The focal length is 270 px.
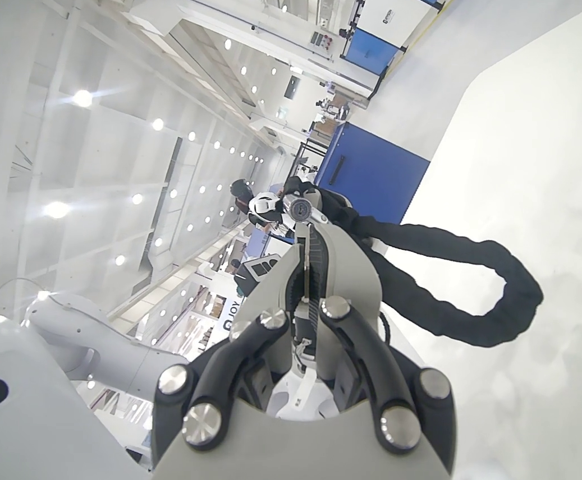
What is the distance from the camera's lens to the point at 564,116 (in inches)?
13.38

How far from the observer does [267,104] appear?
6.18 m

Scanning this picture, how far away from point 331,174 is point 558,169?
852mm

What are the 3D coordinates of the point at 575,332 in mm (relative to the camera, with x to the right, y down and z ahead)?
(260, 85, 227)

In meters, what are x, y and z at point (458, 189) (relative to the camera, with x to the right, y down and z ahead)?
(0.325, -0.097, 0.516)

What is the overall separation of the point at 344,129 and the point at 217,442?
3.919 feet

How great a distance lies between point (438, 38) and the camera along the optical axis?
3159mm

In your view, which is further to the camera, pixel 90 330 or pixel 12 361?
pixel 90 330

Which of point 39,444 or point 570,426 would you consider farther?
point 39,444

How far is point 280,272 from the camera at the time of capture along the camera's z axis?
0.11 meters

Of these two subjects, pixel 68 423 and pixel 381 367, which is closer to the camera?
pixel 381 367

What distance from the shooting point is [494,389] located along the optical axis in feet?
0.89

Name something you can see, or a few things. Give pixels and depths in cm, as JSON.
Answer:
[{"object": "keyhole", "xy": [301, 208], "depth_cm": 23.2}]

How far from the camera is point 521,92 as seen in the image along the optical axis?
44.6cm

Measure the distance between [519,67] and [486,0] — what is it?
2.82 m

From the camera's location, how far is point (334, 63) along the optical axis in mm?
4507

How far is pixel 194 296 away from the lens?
5625 mm

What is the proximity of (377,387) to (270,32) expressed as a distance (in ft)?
17.60
